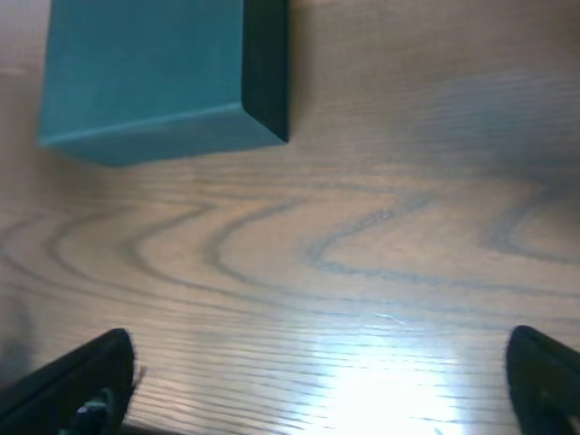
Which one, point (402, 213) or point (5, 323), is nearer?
point (402, 213)

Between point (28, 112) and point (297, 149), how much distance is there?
363 millimetres

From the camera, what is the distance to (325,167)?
1.065 ft

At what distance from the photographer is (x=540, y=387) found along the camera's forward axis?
75mm

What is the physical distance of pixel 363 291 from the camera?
0.299 metres

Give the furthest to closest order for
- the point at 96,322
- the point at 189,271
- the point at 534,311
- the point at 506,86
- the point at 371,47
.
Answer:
the point at 96,322
the point at 189,271
the point at 371,47
the point at 506,86
the point at 534,311

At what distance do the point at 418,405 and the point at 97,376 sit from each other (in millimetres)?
251

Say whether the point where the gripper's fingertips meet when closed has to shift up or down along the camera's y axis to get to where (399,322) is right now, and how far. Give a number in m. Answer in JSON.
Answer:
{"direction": "down", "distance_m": 0.043}

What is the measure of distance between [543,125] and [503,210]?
66mm

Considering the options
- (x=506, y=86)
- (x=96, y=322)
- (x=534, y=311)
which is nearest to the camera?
(x=534, y=311)

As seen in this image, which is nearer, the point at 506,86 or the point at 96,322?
the point at 506,86

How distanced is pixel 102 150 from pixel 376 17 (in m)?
0.266

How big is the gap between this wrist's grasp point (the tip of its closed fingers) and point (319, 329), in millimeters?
221

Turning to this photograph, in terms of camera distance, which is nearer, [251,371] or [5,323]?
[251,371]

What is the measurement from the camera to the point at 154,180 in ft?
1.300

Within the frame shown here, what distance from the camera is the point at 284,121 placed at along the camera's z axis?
338mm

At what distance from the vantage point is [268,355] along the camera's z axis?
1.059 ft

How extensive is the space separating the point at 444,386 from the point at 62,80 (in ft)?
1.282

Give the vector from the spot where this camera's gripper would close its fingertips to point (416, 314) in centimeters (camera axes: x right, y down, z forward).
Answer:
(8.7, 3.7, 18.6)

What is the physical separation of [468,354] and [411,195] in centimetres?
12.0

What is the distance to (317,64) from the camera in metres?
0.341

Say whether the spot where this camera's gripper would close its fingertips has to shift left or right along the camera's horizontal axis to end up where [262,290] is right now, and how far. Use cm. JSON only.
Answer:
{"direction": "left", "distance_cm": 2.8}

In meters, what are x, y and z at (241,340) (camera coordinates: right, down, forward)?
(-0.041, 0.104, 0.335)

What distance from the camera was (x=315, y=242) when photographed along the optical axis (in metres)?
0.319

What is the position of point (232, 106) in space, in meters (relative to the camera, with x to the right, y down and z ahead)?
(-0.039, -0.076, 0.273)

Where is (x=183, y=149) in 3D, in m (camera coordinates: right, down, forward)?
(-0.095, -0.061, 0.359)

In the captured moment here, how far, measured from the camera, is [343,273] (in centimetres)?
30.6
